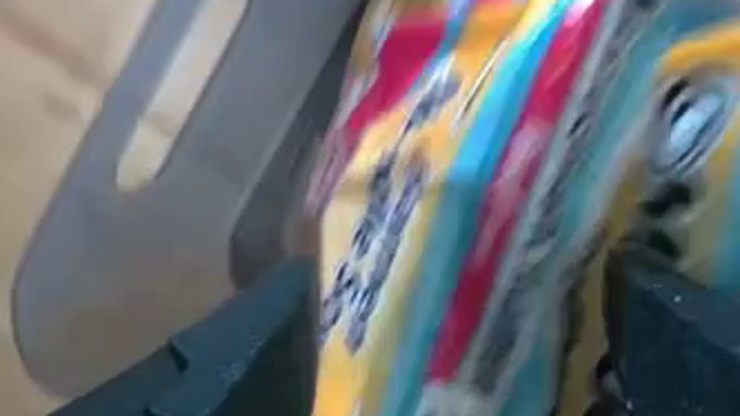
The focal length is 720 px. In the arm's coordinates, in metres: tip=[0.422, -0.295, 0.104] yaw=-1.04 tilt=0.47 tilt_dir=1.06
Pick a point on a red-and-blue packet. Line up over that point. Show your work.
Red-and-blue packet: pixel (443, 281)
Where the gripper would land: (470, 281)
Offset right in the picture ~ -0.003 m
Offset up in the picture ~ 0.001 m
Picture right, in the arm's axes = (cos(yaw), sin(yaw)) = (cos(-1.04), sin(-1.04)) = (0.506, -0.862)
Picture up, in the arm's axes = (-sin(yaw), cos(yaw)) = (0.862, 0.506)
Move = offset right * picture right + offset up * picture up = -0.003 * (0.506, -0.862) + 0.001 * (0.862, 0.506) = (-0.001, 0.003) m
Target = tip + move = (0.422, -0.295) + (-0.001, 0.003) = (0.421, -0.292) m
Distance to move = sqrt((-0.001)**2 + 0.003**2) = 0.003 m
Already lined up (within 0.02 m)? 0.003 < 0.02, so yes
